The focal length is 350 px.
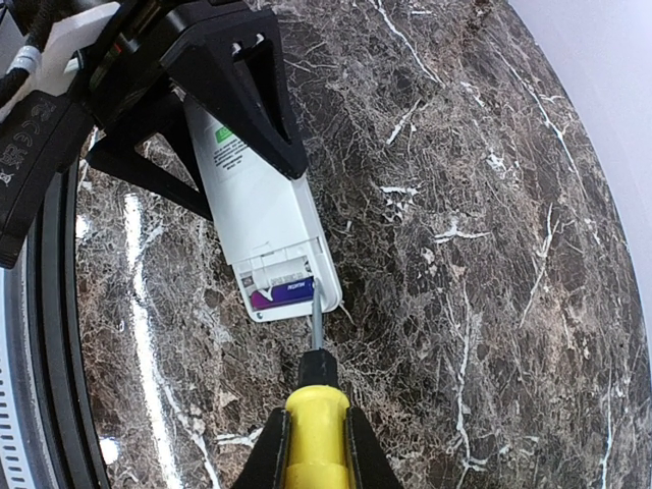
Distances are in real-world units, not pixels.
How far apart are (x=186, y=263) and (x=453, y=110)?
1.128 ft

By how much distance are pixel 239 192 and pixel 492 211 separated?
296 mm

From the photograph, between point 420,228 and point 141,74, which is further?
point 420,228

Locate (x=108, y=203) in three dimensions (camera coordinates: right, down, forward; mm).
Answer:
(-195, -40, 286)

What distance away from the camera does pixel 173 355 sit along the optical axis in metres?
0.264

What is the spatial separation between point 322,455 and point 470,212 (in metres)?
0.328

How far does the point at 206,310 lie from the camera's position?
27.8 centimetres

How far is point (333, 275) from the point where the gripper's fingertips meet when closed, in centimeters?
7.9

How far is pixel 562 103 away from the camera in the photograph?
0.437 meters

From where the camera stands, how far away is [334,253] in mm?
309

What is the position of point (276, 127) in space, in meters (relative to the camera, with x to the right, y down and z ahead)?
(-0.018, -0.052, 0.148)

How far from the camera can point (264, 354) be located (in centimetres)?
27.7

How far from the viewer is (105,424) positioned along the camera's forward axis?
0.236 m

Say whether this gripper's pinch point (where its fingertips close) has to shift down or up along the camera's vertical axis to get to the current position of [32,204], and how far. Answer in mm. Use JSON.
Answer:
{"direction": "up", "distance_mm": 63}

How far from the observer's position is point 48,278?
258mm

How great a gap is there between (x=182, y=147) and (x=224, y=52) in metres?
0.092

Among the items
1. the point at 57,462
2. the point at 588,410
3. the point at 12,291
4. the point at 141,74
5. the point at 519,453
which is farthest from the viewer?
the point at 588,410

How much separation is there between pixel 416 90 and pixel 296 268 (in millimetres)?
317

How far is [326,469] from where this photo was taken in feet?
0.224

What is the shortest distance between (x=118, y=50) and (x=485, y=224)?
1.165 ft

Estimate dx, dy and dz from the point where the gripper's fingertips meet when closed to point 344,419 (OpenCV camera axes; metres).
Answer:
(0.007, -0.006, -0.009)

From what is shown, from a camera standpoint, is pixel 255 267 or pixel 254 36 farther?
pixel 255 267

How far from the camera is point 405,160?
13.69 inches

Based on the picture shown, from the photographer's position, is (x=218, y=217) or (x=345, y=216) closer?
(x=218, y=217)

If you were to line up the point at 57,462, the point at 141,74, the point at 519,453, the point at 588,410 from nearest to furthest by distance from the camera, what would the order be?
the point at 141,74, the point at 57,462, the point at 519,453, the point at 588,410

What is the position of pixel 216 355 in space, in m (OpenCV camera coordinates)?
(-0.082, 0.090, 0.270)

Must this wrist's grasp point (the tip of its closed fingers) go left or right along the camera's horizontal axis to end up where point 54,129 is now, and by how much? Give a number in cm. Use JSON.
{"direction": "left", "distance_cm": 7.7}
